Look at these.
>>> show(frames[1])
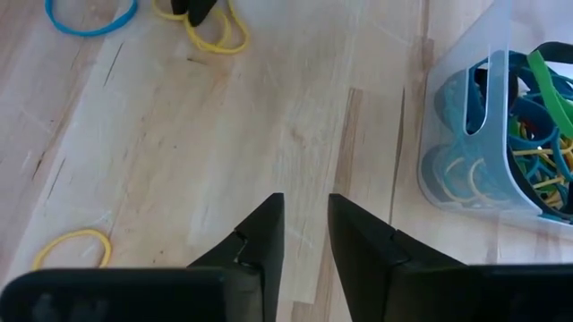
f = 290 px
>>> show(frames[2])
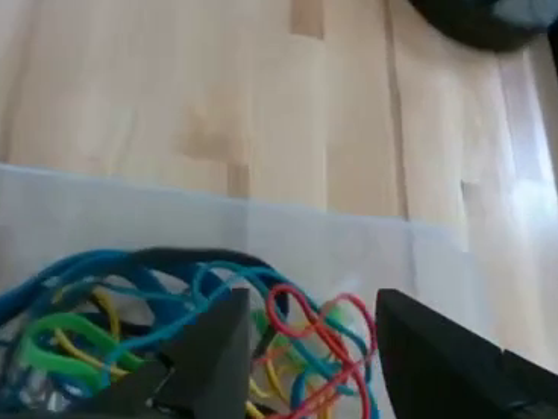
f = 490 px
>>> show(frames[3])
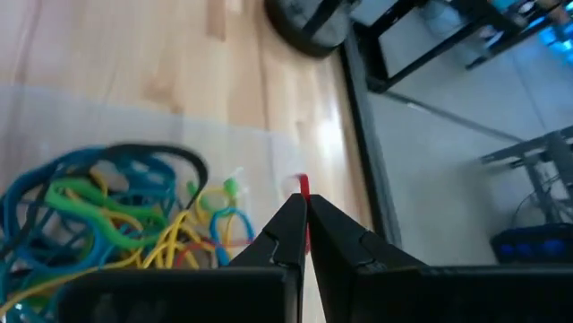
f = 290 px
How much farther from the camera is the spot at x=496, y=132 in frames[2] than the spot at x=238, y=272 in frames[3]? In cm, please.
29.2

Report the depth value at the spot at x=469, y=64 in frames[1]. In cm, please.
18.4

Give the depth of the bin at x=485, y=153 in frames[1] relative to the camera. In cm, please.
15.0

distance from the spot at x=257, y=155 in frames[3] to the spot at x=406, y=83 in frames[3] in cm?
224.4

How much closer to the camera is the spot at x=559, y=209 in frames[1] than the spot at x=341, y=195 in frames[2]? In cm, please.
9.3

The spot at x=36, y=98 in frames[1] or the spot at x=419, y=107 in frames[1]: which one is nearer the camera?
spot at x=36, y=98 in frames[1]

